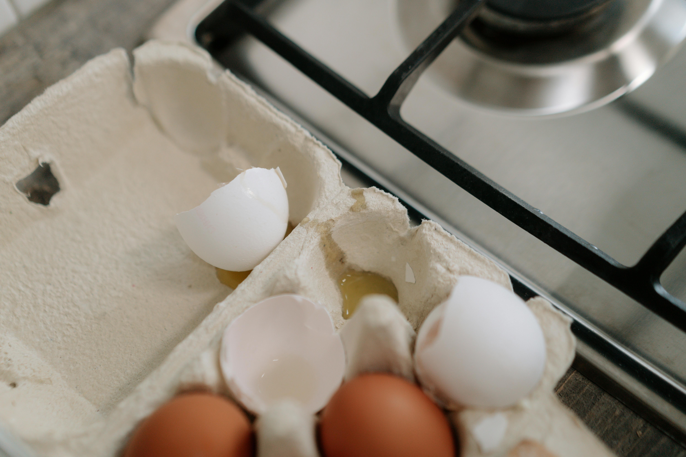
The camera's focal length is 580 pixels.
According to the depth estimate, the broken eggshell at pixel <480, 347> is 0.19 m from the camera.
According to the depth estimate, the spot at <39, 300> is 0.25 m from the camera.
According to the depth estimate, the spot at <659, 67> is 0.29 m from the camera.
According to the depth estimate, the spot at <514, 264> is 0.26 m from the camera.
